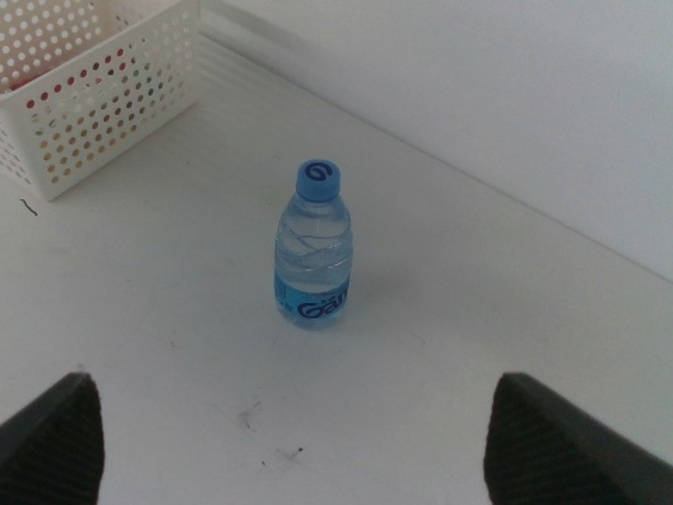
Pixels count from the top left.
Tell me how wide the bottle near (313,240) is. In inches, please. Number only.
2.3
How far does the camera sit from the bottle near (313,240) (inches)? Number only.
18.8
